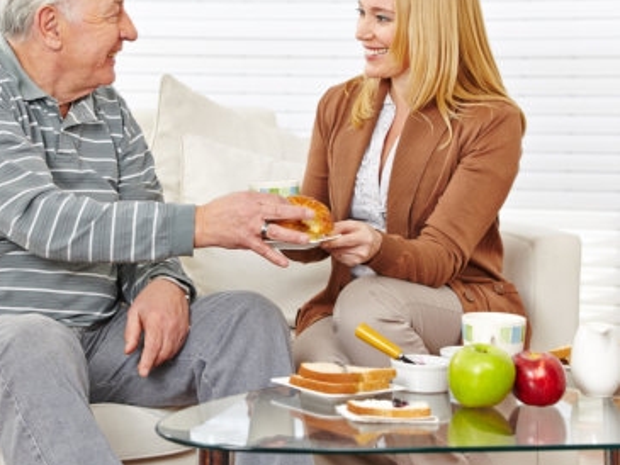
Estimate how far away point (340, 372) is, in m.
2.01
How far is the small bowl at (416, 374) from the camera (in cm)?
204.5
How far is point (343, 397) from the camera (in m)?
2.00
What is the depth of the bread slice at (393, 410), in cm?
187.7
